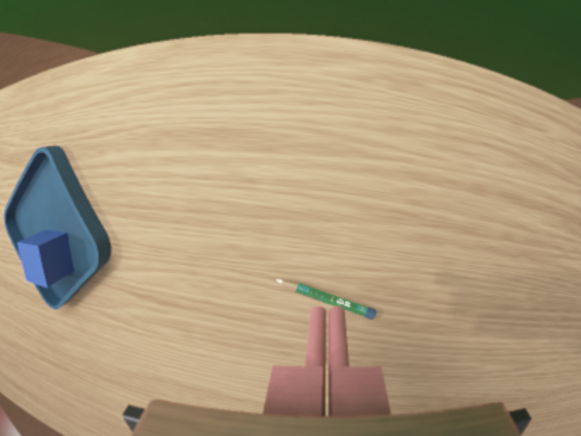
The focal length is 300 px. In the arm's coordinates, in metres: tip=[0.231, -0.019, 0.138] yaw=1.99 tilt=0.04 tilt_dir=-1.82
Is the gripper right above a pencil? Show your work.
Pencil: pixel (330, 299)
Going straight down, the gripper lands at: (332, 250)
Gap right in the picture ≈ -0.001 m
Gap up in the picture ≈ -0.039 m
Picture right, in the arm's axes = (cos(yaw), sin(yaw)) = (cos(1.99), sin(1.99)) = (-0.407, 0.913)
Picture up, in the arm's axes = (-sin(yaw), cos(yaw)) = (-0.913, -0.407)
Move = gap right · picture right + gap up · picture up = -0.001 · (-0.407, 0.913) + (-0.039) · (-0.913, -0.407) = (0.036, 0.015) m
New position = tip + move = (0.231, -0.019) + (0.036, 0.015) = (0.267, -0.004) m
Distance to move = √(0.036² + 0.015²) = 0.039 m
Lined up (within 0.02 m)? 0.039 ≥ 0.02, so no
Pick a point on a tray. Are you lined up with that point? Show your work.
Tray: pixel (55, 213)
Going straight down, the gripper lands at: (332, 250)
Gap right in the picture ≈ -0.300 m
Gap up in the picture ≈ 0.039 m
Picture right, in the arm's axes = (cos(yaw), sin(yaw)) = (cos(1.99), sin(1.99)) = (-0.407, 0.913)
Picture up, in the arm's axes = (-sin(yaw), cos(yaw)) = (-0.913, -0.407)
Move = gap right · picture right + gap up · picture up = -0.300 · (-0.407, 0.913) + 0.039 · (-0.913, -0.407) = (0.086, -0.290) m
New position = tip + move = (0.231, -0.019) + (0.086, -0.290) = (0.317, -0.309) m
Distance to move = √(0.086² + (-0.290)²) = 0.302 m
Lined up (within 0.02 m)? 0.302 ≥ 0.02, so no
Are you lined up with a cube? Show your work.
Cube: pixel (45, 257)
Going straight down, the gripper lands at: (332, 250)
Gap right in the picture ≈ -0.284 m
Gap up in the picture ≈ 0.004 m
Picture right, in the arm's axes = (cos(yaw), sin(yaw)) = (cos(1.99), sin(1.99)) = (-0.407, 0.913)
Picture up, in the arm's axes = (-sin(yaw), cos(yaw)) = (-0.913, -0.407)
Move = gap right · picture right + gap up · picture up = -0.284 · (-0.407, 0.913) + 0.004 · (-0.913, -0.407) = (0.112, -0.261) m
New position = tip + move = (0.231, -0.019) + (0.112, -0.261) = (0.343, -0.280) m
Distance to move = √(0.112² + (-0.261)²) = 0.284 m
Lined up (within 0.02 m)? 0.284 ≥ 0.02, so no
